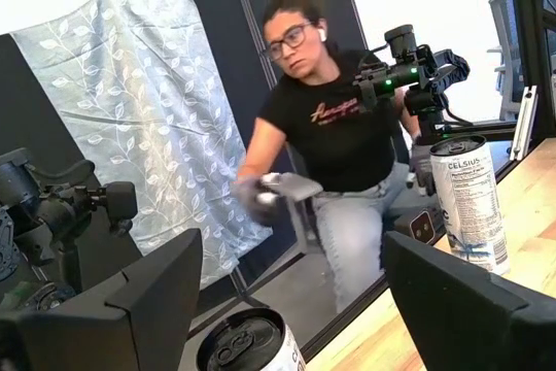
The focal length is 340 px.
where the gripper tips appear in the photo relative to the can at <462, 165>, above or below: below
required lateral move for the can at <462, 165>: right
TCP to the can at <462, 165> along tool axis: 22.5 cm
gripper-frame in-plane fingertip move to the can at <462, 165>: right: 18.3 cm, down: 4.3 cm
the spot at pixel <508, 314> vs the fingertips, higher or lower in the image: lower
